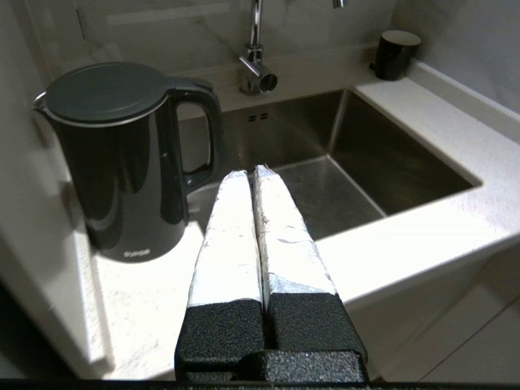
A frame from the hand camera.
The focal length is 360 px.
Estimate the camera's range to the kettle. 38.0 cm
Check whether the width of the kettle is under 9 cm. no
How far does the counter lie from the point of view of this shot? 56.9 cm
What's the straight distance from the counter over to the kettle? 50.6 cm
